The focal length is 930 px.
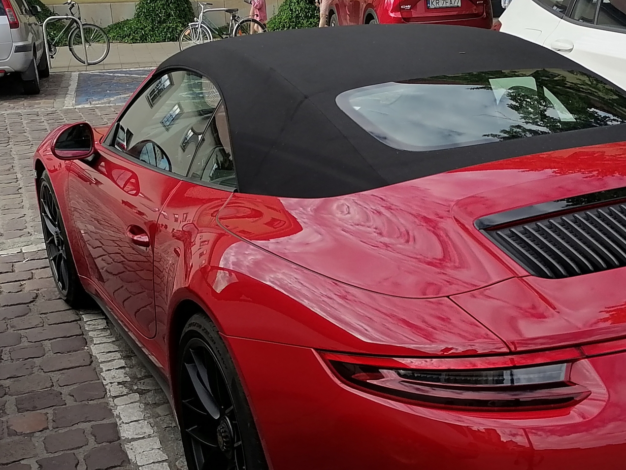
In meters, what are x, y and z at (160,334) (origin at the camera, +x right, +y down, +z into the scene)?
(-0.52, 0.35, 3.25)

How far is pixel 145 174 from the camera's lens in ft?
11.8

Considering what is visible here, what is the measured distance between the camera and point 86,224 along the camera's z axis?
4.30 metres

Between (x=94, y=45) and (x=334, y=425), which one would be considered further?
(x=94, y=45)

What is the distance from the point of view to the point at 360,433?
206 centimetres

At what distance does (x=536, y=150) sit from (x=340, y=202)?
62cm

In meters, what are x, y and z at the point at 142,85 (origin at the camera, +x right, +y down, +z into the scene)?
(-0.75, -0.65, 4.27)

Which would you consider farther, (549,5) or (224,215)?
(549,5)

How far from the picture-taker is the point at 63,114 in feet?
40.3

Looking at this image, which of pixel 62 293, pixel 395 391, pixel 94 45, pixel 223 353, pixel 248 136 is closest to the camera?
pixel 395 391

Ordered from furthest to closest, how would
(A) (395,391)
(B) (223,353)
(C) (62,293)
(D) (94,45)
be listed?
(D) (94,45) > (C) (62,293) > (B) (223,353) > (A) (395,391)

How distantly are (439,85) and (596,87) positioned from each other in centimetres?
62

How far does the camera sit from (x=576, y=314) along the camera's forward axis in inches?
79.3

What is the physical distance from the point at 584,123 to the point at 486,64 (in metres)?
0.49

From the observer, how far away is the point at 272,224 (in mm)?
2640

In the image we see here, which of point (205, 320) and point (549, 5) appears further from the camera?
point (549, 5)

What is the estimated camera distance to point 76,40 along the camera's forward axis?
816 inches

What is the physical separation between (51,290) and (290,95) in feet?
10.1

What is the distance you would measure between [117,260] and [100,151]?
58 cm

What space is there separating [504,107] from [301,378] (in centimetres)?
128

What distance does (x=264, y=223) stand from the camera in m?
2.66

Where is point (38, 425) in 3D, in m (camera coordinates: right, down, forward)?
(-1.15, 0.80, 3.97)

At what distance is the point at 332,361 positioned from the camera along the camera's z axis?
7.00 ft
